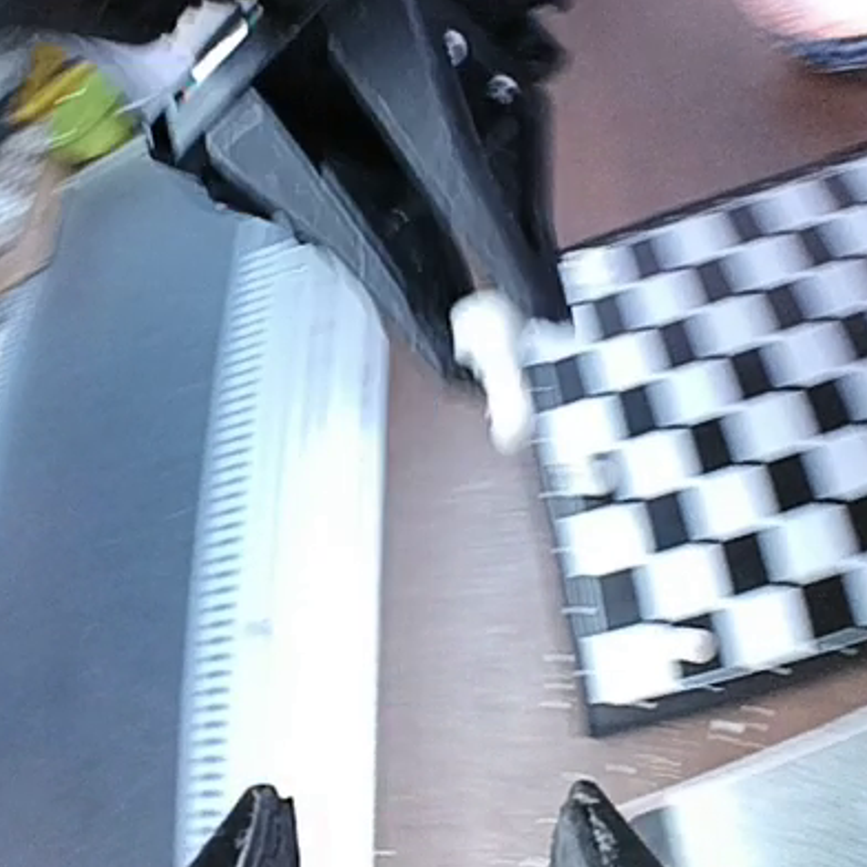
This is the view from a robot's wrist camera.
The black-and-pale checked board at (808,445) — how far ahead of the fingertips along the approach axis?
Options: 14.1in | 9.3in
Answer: 9.3in
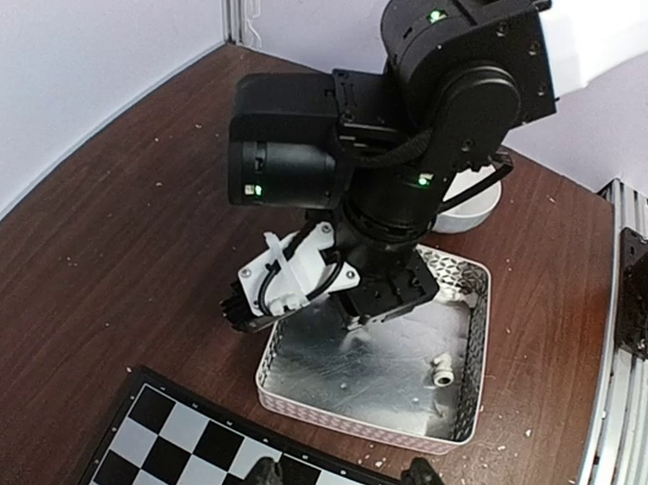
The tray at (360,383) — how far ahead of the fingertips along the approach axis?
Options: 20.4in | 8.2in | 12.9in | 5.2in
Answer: 8.2in
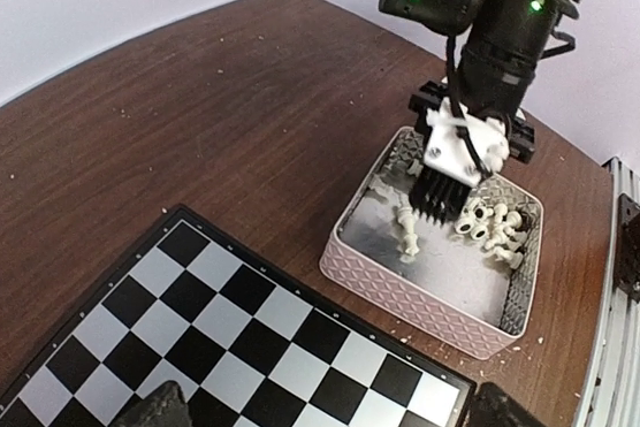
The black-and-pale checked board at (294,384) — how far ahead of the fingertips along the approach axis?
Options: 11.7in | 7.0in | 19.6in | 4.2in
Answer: 4.2in
